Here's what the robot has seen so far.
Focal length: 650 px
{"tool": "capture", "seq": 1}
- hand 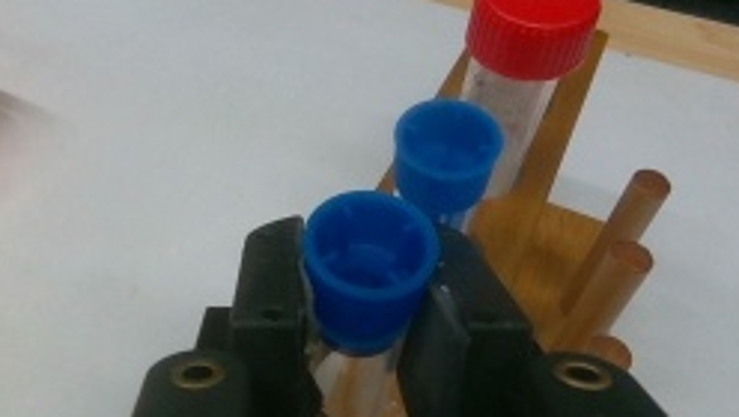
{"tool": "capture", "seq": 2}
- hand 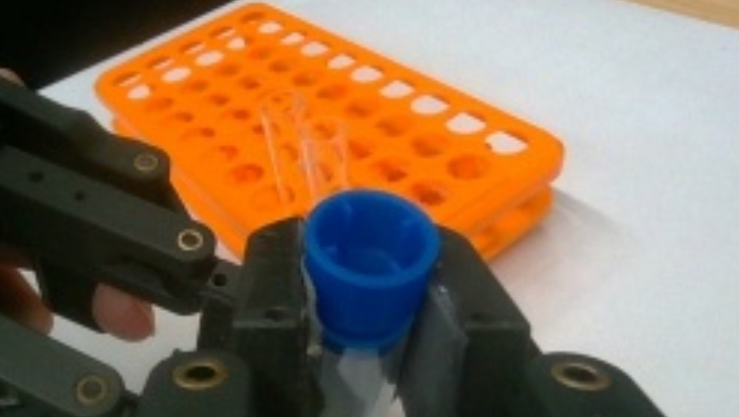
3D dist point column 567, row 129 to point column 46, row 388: 12 inches
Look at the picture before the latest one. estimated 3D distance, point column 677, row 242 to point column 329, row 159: 5 inches
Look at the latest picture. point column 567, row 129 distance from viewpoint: 14 inches
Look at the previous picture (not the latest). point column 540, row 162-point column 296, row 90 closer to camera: Point column 540, row 162
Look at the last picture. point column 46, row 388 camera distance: 4 inches
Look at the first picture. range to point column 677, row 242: 10 inches
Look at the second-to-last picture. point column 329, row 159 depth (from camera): 11 inches
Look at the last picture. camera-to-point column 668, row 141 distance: 13 inches
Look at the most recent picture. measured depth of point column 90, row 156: 5 inches
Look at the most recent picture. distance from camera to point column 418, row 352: 4 inches
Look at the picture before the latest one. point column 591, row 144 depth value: 12 inches
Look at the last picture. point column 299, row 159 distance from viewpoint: 11 inches
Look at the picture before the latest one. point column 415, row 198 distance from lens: 3 inches
